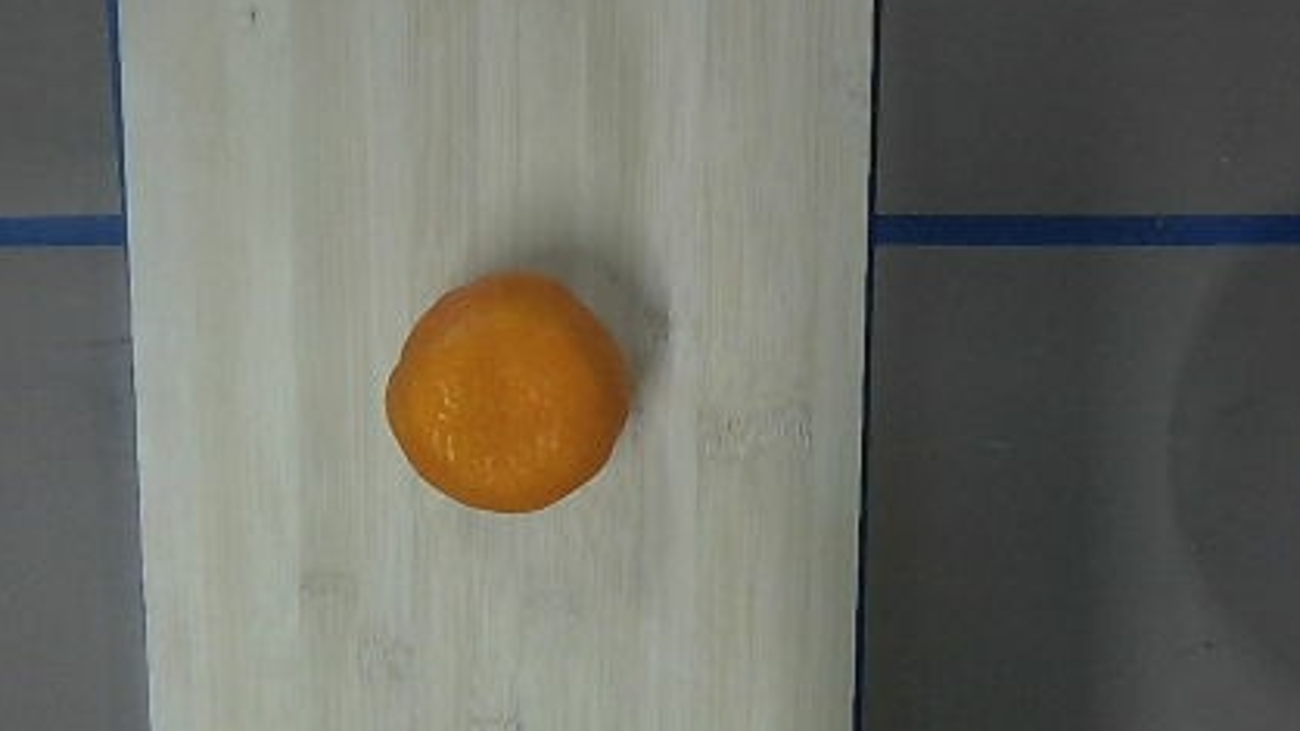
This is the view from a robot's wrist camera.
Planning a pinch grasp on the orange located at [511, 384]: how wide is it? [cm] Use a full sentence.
The real-world width of the orange located at [511, 384] is close to 7.1 cm.
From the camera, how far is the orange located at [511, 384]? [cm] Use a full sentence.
From the viewpoint of this photo, the orange located at [511, 384] is 42.0 cm away.
